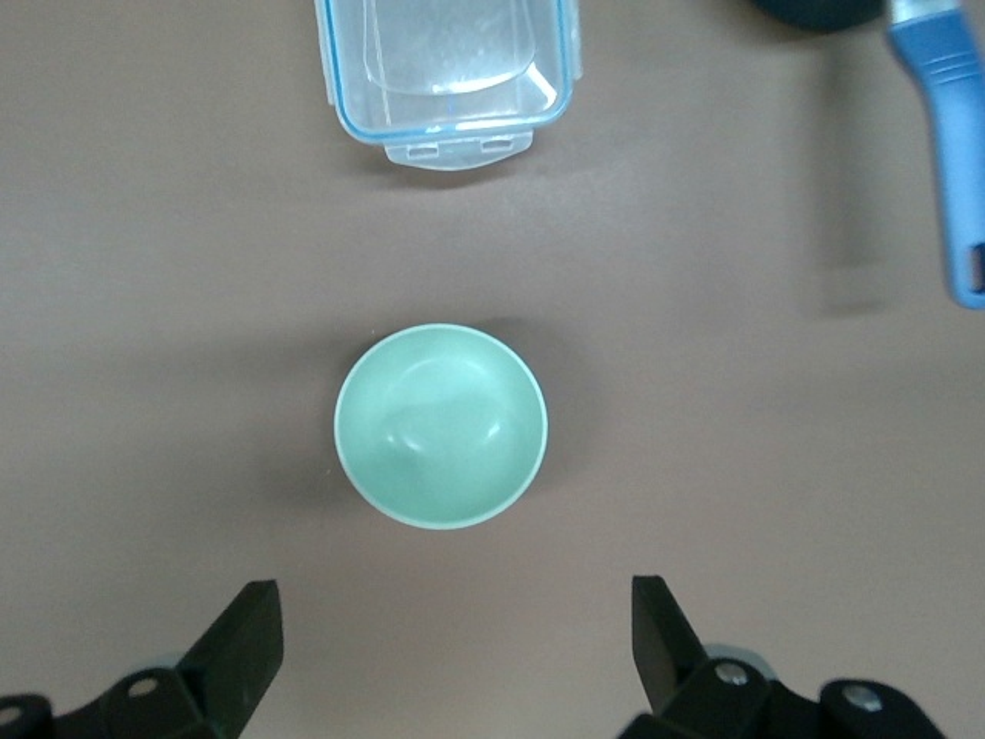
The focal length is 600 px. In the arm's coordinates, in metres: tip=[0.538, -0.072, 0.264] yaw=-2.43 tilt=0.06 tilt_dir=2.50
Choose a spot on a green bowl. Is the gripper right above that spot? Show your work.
Green bowl: at (439, 408)
Spot straight below the gripper: (471, 394)
Offset right in the picture ≈ -0.023 m
Offset up in the picture ≈ -0.009 m
Picture right, in the arm's axes = (cos(yaw), sin(yaw)) = (cos(-2.43), sin(-2.43)) = (-0.757, -0.653)
Picture up, in the arm's axes = (-sin(yaw), cos(yaw)) = (0.653, -0.757)
Move = offset right × picture right + offset up × picture up = -0.023 × (-0.757, -0.653) + (-0.009) × (0.653, -0.757) = (0.012, 0.022) m
Goal = tip + move = (0.538, -0.072) + (0.012, 0.022) = (0.550, -0.050) m
Distance to move = √(0.012² + 0.022²) = 0.025 m
Lined up (within 0.02 m)? 0.025 ≥ 0.02, so no
